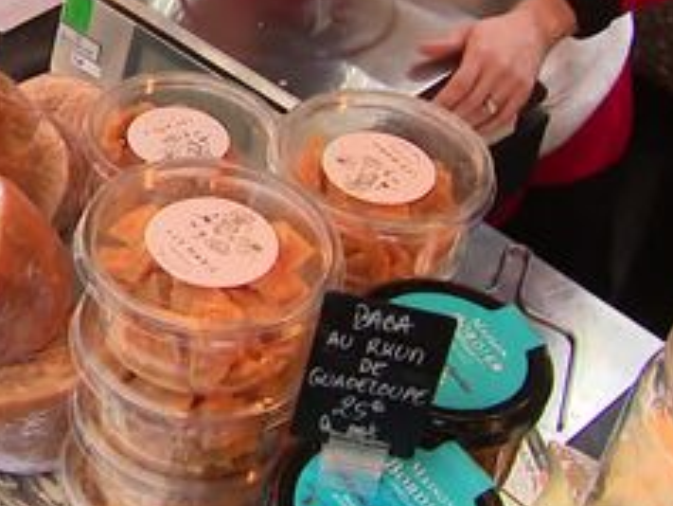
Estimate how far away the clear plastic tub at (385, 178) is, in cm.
93.1
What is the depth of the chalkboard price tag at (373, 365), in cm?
70.1
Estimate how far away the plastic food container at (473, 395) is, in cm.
79.0
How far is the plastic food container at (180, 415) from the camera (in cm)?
80.7
